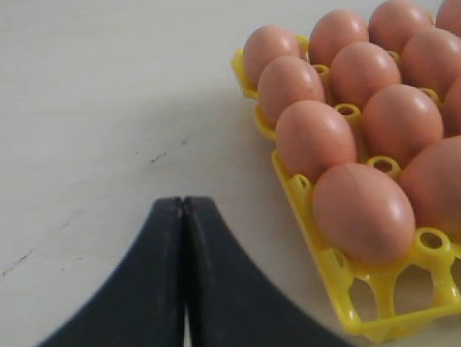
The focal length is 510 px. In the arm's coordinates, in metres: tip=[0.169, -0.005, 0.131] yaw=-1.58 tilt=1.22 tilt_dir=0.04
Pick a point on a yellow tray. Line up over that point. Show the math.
Yellow tray: pixel (365, 314)
Where the gripper would land: below the image
Gap right in the image ≈ 0.072 m
Gap up in the image ≈ 0.051 m
Image right, in the arm's axes = (cos(yaw), sin(yaw)) = (cos(-1.58), sin(-1.58)) = (-0.009, -1.000)
Image up, in the arm's axes = (-sin(yaw), cos(yaw)) = (1.000, -0.009)
Move = gap right * image right + gap up * image up = 0.072 * (-0.009, -1.000) + 0.051 * (1.000, -0.009) = (0.050, -0.072) m
Goal = tip + move = (0.169, -0.005) + (0.050, -0.072) = (0.219, -0.077) m
Length of the move = sqrt(0.050^2 + (-0.072)^2) = 0.088 m
Lined up already (within 0.02 m)? 0.088 >= 0.02, so no
